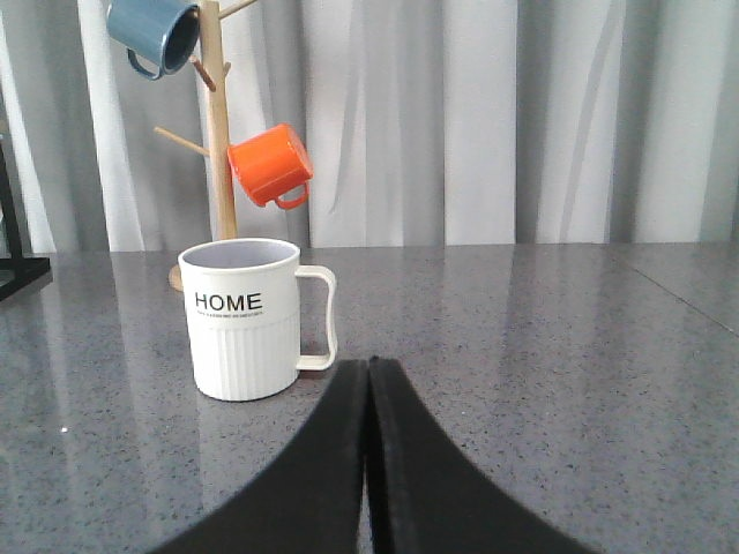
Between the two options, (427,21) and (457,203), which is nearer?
(427,21)

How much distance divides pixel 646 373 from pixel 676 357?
0.143ft

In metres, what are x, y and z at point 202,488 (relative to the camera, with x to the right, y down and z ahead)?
(-0.088, 0.122, 0.310)

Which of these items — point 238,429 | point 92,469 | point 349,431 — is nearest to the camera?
point 349,431

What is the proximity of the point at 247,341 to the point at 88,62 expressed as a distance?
505 millimetres

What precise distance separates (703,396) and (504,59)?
45.3 cm

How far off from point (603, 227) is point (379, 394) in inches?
29.85

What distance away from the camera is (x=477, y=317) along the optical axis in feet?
1.747

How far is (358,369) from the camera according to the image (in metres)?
0.107

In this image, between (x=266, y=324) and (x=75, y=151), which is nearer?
(x=266, y=324)

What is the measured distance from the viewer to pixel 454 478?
72 mm

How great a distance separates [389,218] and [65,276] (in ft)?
1.325

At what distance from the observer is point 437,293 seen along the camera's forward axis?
59.9 cm

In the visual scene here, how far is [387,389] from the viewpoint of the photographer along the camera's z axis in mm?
98

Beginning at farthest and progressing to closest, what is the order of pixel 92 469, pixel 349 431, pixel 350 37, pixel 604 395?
pixel 350 37
pixel 604 395
pixel 92 469
pixel 349 431

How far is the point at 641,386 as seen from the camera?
1.336ft

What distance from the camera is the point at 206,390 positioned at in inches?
15.68

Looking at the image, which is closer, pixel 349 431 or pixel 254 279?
pixel 349 431

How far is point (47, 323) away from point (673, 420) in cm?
52.2

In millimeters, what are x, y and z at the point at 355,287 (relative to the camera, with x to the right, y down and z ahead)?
(-12, 27, 618)

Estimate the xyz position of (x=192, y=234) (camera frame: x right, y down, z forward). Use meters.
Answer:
(-0.244, -0.040, 0.801)

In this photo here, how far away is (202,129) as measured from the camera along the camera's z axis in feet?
2.465

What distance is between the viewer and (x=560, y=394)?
0.398 meters
